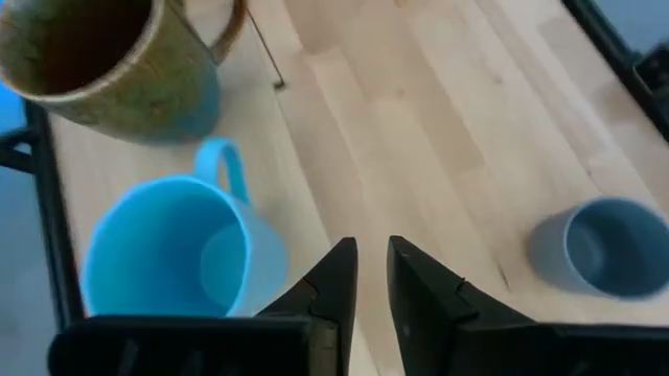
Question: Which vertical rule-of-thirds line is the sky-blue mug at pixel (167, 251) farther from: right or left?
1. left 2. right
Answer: 2. right

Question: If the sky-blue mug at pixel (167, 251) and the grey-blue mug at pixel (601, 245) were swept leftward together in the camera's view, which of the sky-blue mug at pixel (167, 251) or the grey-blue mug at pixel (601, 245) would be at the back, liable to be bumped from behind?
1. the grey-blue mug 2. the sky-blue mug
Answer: 1. the grey-blue mug

